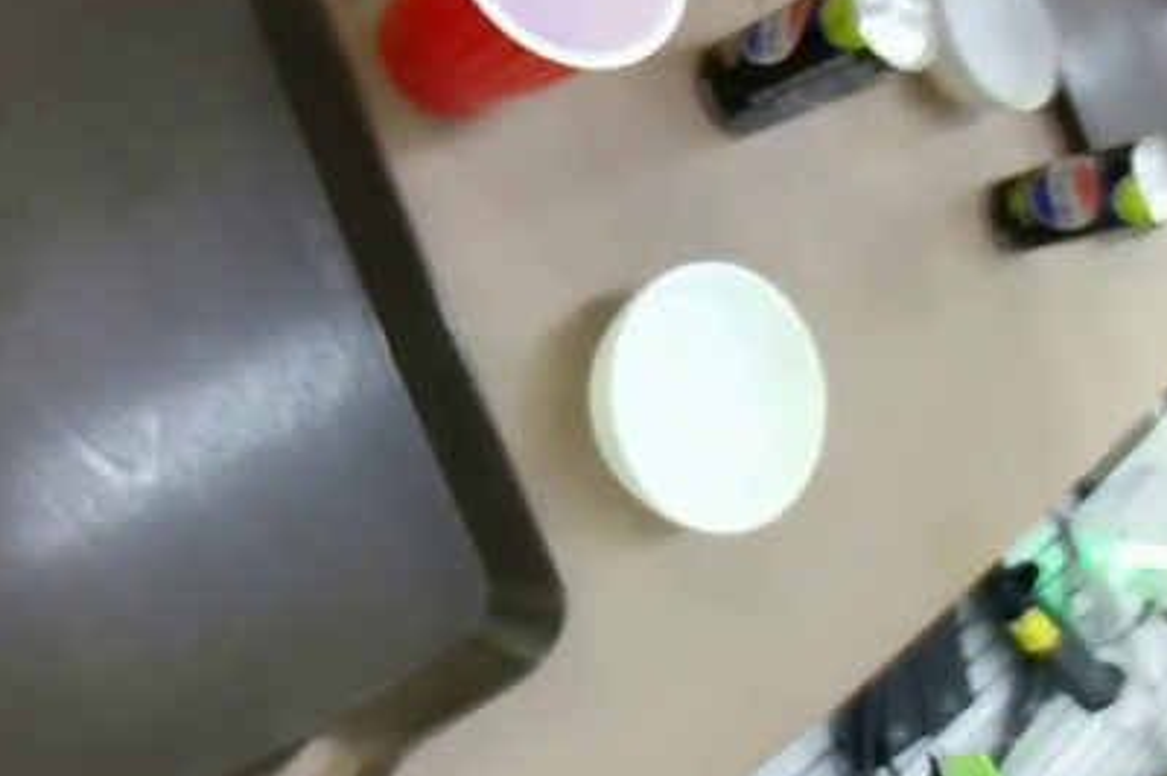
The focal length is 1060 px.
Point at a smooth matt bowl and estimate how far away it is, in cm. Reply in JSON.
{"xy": [707, 395], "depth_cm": 43.6}
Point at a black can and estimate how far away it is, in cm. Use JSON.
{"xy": [859, 30], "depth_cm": 41.2}
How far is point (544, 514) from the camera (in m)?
0.441
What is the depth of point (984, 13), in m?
0.579
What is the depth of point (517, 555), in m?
0.414
